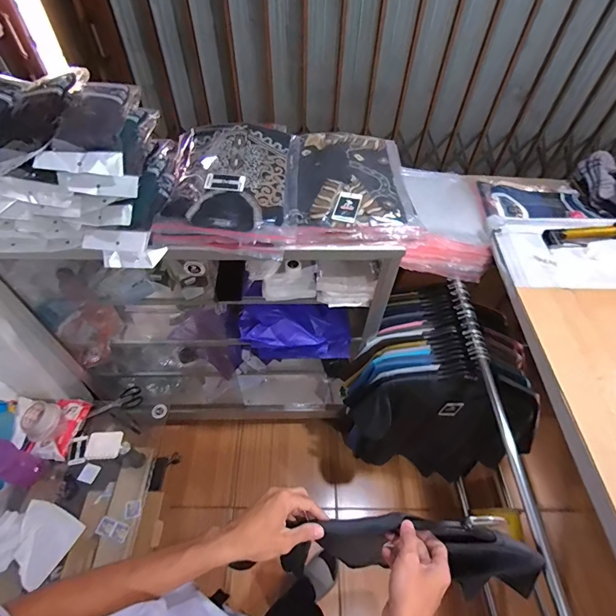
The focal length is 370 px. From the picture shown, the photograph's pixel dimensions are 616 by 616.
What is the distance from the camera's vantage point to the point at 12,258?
0.822 m

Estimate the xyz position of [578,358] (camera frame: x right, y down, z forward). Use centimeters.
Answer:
(53.9, 10.1, 73.3)

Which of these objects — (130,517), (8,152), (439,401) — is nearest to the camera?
(8,152)

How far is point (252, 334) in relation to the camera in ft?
3.491

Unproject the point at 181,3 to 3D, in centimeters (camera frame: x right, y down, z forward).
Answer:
(-54.6, -131.4, 158.8)

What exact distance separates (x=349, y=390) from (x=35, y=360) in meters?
1.038

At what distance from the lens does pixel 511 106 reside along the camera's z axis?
5.863 ft

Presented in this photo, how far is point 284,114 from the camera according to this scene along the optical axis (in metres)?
1.874

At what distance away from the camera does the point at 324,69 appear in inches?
66.97

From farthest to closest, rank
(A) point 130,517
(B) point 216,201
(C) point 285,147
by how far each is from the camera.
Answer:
(A) point 130,517 > (C) point 285,147 > (B) point 216,201

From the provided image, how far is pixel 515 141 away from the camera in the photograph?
192.1 centimetres

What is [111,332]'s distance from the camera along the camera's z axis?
140.6cm

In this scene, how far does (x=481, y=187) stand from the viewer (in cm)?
122.7

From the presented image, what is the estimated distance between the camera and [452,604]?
125.7 centimetres

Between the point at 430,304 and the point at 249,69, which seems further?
the point at 249,69

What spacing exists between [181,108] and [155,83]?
153mm

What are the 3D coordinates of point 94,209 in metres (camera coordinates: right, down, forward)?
(-0.409, -0.189, 0.704)

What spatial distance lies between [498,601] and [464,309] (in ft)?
3.472

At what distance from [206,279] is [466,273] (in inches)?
28.43

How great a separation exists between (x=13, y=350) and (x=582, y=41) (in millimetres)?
2482

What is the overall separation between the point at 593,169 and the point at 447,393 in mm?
869

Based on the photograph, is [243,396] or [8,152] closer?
[8,152]
